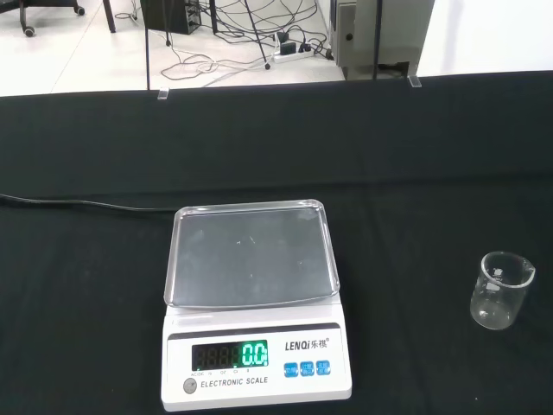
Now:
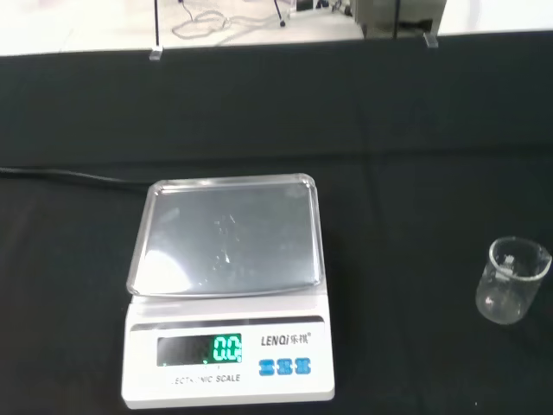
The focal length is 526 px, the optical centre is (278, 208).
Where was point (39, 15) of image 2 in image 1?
[30, 57]
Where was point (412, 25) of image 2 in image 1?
[390, 68]
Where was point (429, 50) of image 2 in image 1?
[413, 91]
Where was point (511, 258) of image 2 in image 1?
[499, 271]
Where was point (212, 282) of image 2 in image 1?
[238, 295]
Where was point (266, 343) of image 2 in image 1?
[290, 348]
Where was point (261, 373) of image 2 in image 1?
[286, 375]
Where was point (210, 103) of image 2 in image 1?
[218, 139]
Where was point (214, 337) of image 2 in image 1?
[242, 344]
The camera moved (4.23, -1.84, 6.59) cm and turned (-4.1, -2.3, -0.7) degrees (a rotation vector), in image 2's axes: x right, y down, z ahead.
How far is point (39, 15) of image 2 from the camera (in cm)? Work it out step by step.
In image 1: (30, 57)
Lens distortion: small
Corrected for the turn = (30, 57) rotated by (4.1, 2.3, 0.7) degrees = (52, 16)
Shift in x = 52 - 39 = 13 px
Pixels from centre = 52 - 278 = -226 px
Depth = (focal length × move right - pixels from centre × move ahead) / shift = (526 × 4.23 - (-226) × 6.59) / 13 = (2224.98 - (-1489.34)) / 13 = 3714.32 / 13 = 285.7 cm
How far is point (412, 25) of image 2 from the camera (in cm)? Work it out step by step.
In image 1: (390, 68)
Lens distortion: small
Corrected for the turn = (390, 68) rotated by (4.1, 2.3, 0.7) degrees = (417, 27)
Shift in x = 417 - 412 = 5 px, too small to triangulate
Depth by eye ≈ 249.4 cm
